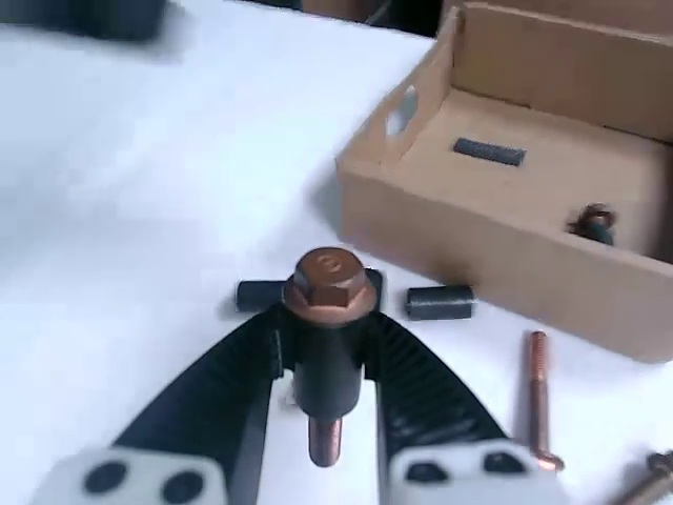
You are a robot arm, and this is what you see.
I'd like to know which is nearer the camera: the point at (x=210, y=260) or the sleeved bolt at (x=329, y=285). The sleeved bolt at (x=329, y=285).
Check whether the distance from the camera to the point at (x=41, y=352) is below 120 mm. no
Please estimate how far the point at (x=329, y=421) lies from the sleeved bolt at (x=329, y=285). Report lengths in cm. About 4.9 cm, straight-line.
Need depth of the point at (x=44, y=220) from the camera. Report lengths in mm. 319 mm or so.
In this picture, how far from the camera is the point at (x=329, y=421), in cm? 13.7 cm, roughly.
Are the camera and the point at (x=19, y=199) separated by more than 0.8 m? no
